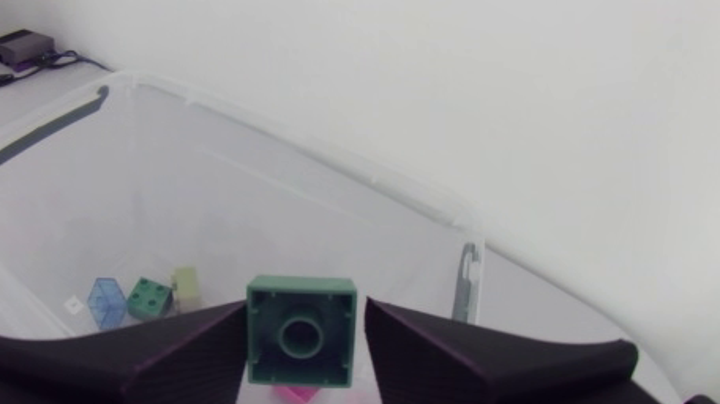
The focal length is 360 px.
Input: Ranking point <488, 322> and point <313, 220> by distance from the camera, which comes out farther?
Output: point <488, 322>
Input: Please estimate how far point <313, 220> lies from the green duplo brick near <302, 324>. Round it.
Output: approx. 12 cm
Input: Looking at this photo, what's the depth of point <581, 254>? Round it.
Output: approx. 46 cm
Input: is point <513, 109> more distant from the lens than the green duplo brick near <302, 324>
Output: yes
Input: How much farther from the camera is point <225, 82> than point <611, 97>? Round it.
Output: approx. 18 cm
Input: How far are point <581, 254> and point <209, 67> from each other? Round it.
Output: approx. 65 cm
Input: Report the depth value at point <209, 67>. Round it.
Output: approx. 52 cm
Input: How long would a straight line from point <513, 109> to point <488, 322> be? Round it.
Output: approx. 25 cm
